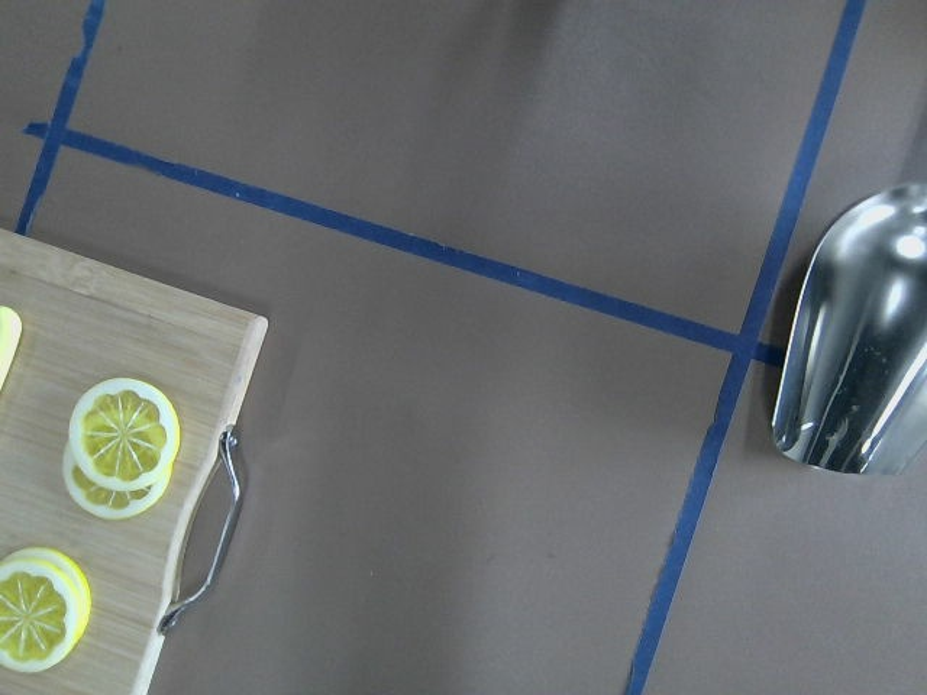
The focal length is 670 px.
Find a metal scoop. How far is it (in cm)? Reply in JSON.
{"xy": [850, 406], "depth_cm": 33.5}
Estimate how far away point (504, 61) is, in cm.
36.6
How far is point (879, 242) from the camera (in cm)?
32.4
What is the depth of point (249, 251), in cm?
37.3
